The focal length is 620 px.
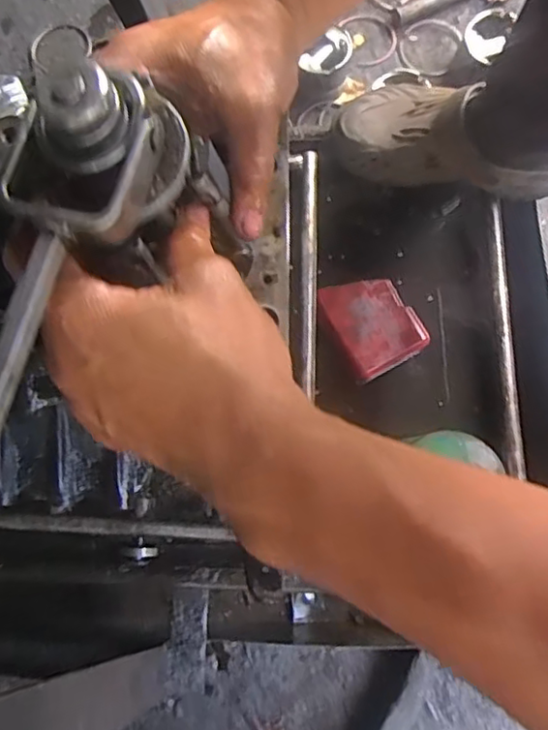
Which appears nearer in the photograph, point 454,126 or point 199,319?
point 199,319

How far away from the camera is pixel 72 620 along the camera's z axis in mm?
842

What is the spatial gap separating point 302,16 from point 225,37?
0.132 feet

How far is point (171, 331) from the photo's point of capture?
0.702ft

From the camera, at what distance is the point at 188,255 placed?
0.808ft

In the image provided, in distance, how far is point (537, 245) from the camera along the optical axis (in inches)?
30.25

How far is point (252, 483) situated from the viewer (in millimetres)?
204

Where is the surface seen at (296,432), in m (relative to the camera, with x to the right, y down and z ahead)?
(0.007, 0.021, 0.201)

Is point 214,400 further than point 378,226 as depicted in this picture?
No

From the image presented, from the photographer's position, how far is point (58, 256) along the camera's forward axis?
21.7 cm

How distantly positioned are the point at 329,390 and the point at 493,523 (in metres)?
0.675

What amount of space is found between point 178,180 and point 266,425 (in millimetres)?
108

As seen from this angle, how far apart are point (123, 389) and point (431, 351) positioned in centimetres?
70.7

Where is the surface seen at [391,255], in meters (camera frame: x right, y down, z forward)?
(0.166, -0.157, 0.886)

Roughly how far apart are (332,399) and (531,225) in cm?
32.9

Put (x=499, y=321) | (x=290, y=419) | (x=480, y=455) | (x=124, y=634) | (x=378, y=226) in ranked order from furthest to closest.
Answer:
1. (x=378, y=226)
2. (x=124, y=634)
3. (x=499, y=321)
4. (x=480, y=455)
5. (x=290, y=419)

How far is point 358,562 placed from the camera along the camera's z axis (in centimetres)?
19.1

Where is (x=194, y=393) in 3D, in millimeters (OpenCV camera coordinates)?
(-27, 9, 206)

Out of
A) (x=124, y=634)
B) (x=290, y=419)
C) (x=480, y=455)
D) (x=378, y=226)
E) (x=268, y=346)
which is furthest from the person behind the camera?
(x=378, y=226)

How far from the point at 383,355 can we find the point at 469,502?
2.052 ft

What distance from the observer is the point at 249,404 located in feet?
0.672

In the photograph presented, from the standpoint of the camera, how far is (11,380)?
20.9 centimetres

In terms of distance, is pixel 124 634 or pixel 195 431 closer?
pixel 195 431
